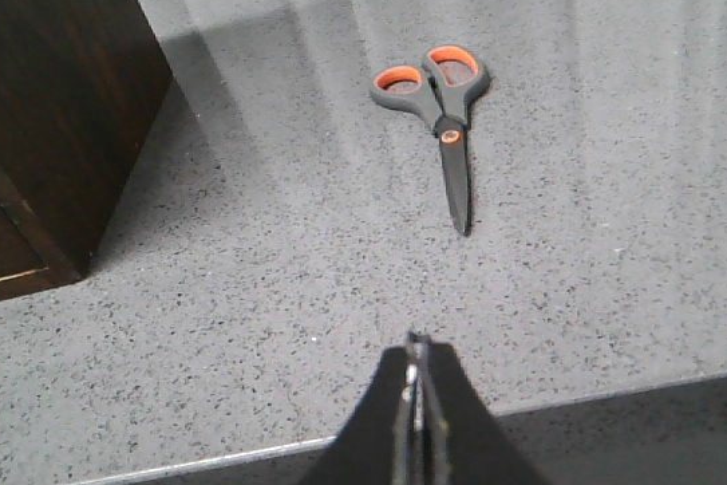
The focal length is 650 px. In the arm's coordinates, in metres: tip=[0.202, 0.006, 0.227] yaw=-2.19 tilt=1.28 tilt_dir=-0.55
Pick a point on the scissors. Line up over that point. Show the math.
Scissors: pixel (438, 119)
Going straight down, the gripper lands: below the image
Offset right in the image ≈ -0.010 m
Offset up in the image ≈ 0.281 m
Image right, in the arm's axes = (cos(yaw), sin(yaw)) = (cos(-2.19), sin(-2.19)) = (-0.580, -0.814)
Image up, in the arm's axes = (-sin(yaw), cos(yaw)) = (0.814, -0.580)
Move = offset right × image right + offset up × image up = -0.010 × (-0.580, -0.814) + 0.281 × (0.814, -0.580) = (0.235, -0.155) m
Target = tip + move = (0.202, 0.006) + (0.235, -0.155) = (0.437, -0.149) m
Distance to move = √(0.235² + (-0.155)²) = 0.282 m
Lined up before moving (within 0.02 m)? 0.282 ≥ 0.02, so no
